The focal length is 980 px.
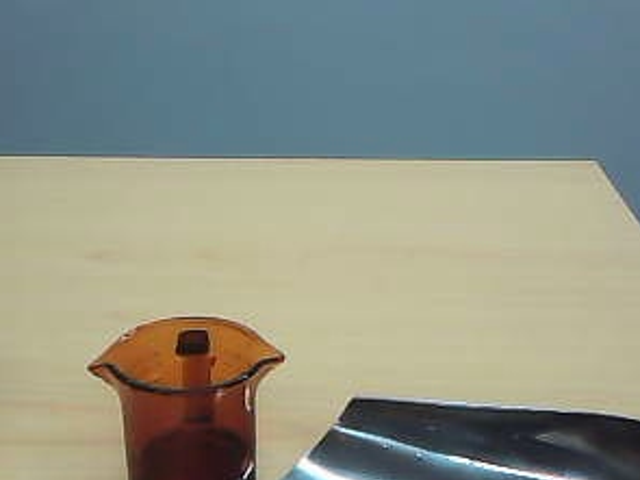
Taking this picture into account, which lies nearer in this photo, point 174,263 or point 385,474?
point 385,474

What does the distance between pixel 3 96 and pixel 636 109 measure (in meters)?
1.162

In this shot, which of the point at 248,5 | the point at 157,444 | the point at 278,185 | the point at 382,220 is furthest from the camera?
the point at 248,5

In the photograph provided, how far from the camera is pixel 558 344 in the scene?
49.5cm

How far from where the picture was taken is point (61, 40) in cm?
176.1

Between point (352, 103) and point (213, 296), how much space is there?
51.29 inches

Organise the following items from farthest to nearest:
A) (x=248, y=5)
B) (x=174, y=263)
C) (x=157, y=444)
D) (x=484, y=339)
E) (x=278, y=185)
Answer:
(x=248, y=5)
(x=278, y=185)
(x=174, y=263)
(x=484, y=339)
(x=157, y=444)

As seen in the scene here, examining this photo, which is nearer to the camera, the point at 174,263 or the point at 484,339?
the point at 484,339

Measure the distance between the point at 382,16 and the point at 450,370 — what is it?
1357 mm

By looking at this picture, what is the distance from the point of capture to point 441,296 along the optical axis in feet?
1.785

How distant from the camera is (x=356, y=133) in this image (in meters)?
1.832

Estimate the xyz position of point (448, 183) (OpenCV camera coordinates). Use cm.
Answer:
(9.2, -4.1, 71.3)

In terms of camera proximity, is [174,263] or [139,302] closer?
[139,302]

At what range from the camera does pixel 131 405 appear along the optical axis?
0.354 metres

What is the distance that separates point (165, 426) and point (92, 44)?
1.512 meters

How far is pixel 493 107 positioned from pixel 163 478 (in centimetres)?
154.7

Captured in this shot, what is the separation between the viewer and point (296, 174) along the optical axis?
28.80 inches

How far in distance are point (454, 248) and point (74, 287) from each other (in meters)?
0.227

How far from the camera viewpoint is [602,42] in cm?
178.5

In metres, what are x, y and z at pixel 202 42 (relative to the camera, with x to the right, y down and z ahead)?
(-0.208, -0.350, 1.761)

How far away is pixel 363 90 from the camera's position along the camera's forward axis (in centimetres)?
180.0

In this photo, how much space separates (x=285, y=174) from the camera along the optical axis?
2.400 ft

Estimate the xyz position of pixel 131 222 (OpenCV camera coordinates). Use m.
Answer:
(-0.123, -0.011, 0.639)
